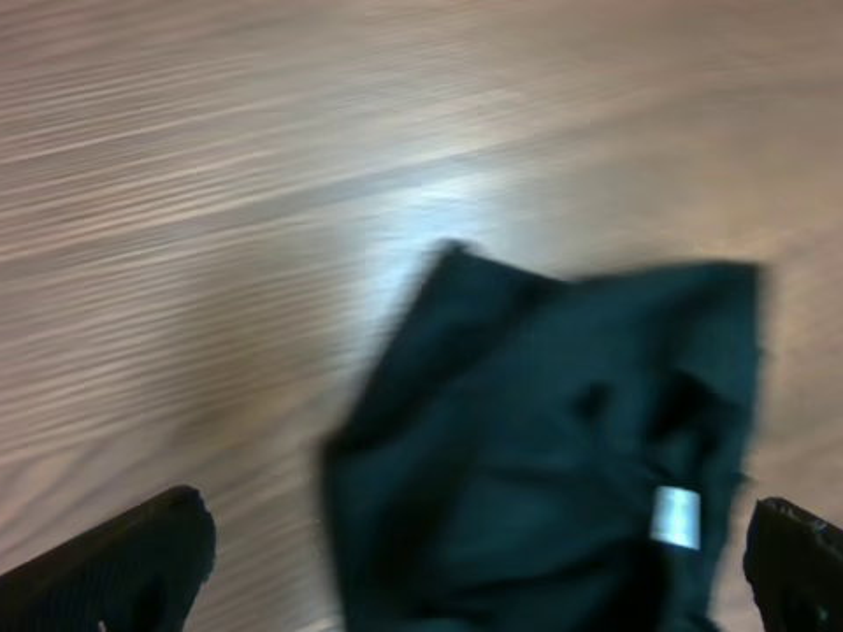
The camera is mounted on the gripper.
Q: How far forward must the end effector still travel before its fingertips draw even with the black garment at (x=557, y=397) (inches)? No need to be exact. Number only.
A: 6
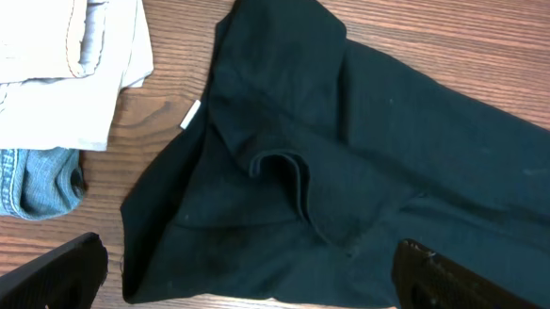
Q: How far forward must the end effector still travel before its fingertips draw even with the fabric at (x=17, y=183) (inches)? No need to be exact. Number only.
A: 4
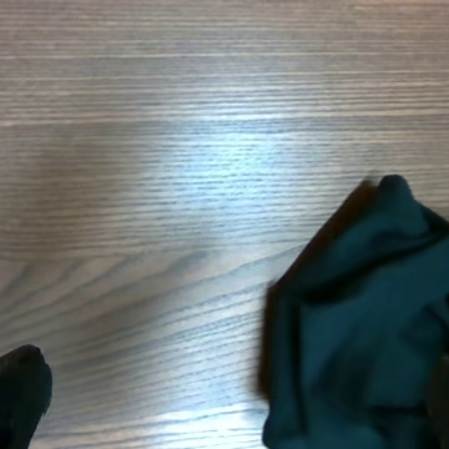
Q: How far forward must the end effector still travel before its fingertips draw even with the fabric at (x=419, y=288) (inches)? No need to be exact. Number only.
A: 7
